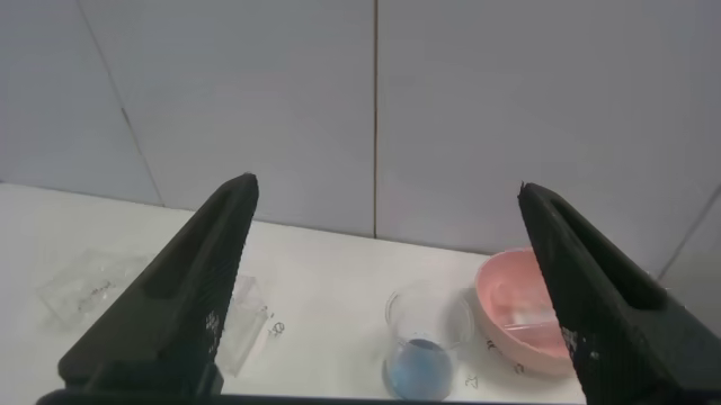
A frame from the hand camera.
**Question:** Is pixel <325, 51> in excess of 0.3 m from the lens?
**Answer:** yes

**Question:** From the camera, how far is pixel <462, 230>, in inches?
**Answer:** 21.1 in

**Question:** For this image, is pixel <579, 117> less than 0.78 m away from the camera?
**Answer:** yes

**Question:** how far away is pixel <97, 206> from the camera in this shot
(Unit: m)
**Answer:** 0.690 m

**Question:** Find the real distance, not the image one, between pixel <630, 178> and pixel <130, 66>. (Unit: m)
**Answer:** 0.674 m

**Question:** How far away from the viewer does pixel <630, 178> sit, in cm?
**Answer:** 43.2 cm

